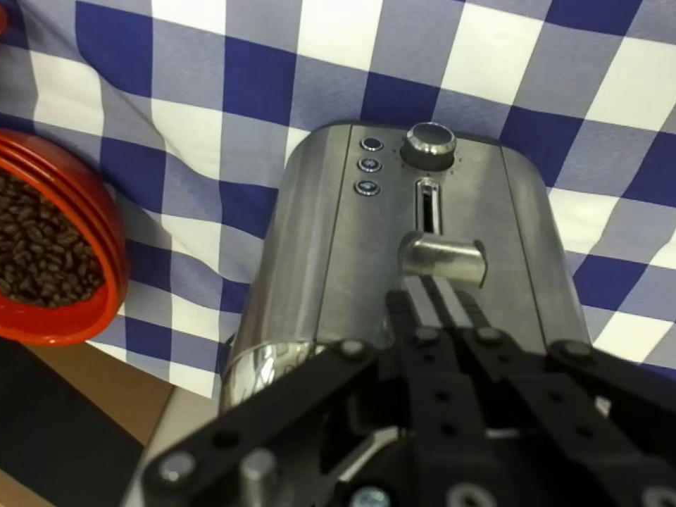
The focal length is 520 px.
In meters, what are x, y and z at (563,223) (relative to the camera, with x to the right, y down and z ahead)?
(0.143, -0.019, 0.331)

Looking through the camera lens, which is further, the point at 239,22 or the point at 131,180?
the point at 131,180

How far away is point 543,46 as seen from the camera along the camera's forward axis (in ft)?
0.881

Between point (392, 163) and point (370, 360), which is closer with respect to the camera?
point (370, 360)

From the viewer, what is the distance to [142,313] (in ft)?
1.402

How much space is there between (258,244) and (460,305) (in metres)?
0.236

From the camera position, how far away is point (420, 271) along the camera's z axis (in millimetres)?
184

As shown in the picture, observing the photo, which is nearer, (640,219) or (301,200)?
(301,200)

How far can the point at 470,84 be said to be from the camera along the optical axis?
285 mm

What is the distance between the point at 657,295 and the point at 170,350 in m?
0.381

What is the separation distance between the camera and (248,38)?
28.3cm

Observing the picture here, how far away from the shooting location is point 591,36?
0.863 feet

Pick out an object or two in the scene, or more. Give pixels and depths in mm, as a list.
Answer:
- toaster (371, 261): 209 mm
- knob (431, 143): 252 mm
- switch (445, 259): 180 mm
- checked tablecloth (491, 53): 273 mm

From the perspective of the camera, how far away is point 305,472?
0.339ft

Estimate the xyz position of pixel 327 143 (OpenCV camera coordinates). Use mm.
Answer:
(-6, -58, 274)

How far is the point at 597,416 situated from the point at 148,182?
0.315 m

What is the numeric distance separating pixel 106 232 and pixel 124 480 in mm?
699

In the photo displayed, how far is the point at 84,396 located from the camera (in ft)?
2.677
